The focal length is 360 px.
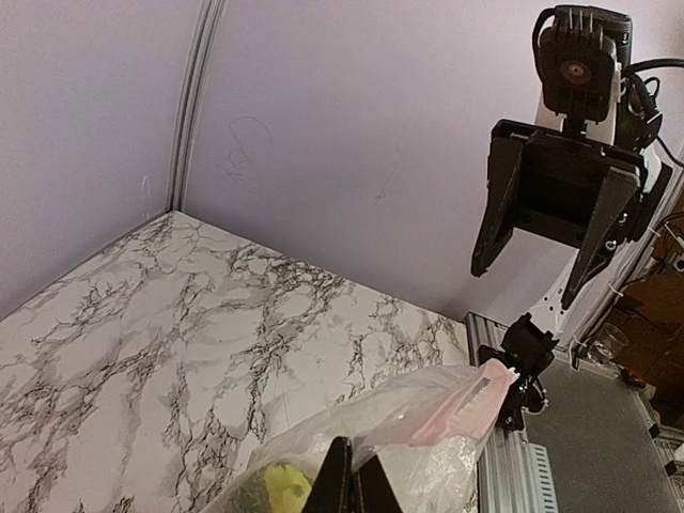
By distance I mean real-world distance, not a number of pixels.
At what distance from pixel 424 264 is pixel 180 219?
541 mm

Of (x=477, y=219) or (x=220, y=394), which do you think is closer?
(x=220, y=394)

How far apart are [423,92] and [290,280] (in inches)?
16.98

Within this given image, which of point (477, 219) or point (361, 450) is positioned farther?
point (477, 219)

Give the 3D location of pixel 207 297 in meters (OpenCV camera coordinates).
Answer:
(-0.232, 0.056, 0.562)

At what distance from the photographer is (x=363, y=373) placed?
532 millimetres

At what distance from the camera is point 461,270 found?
0.730 metres

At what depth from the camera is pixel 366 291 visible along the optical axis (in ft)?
2.402

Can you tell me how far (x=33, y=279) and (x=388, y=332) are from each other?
0.618m

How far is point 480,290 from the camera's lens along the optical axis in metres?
0.739

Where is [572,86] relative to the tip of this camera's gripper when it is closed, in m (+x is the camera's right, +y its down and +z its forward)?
(0.105, -0.137, 0.041)

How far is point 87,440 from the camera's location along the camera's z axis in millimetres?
291

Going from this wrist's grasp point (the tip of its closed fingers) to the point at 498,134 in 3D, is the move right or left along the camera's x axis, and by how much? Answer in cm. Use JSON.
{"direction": "right", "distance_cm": 9.1}

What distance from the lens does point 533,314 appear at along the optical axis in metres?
0.510

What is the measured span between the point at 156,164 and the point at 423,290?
635 mm

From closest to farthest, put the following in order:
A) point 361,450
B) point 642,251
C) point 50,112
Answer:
point 361,450 → point 50,112 → point 642,251

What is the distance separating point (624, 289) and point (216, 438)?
84.0 centimetres

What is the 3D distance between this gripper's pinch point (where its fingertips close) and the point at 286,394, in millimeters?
388

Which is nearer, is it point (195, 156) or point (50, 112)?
point (50, 112)

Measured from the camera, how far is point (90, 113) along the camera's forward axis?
1.424 feet

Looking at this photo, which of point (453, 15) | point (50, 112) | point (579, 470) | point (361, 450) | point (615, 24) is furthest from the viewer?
point (453, 15)

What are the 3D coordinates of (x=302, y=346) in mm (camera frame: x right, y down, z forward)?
(-70, 127, 540)

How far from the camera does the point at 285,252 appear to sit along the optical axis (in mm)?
795

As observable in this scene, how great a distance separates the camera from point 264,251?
74.0cm

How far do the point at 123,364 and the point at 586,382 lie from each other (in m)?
0.890

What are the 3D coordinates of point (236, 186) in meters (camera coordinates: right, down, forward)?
(-0.246, -0.169, 0.754)

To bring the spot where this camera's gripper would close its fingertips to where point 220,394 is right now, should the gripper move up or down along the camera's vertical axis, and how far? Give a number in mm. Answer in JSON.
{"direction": "down", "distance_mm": 112}
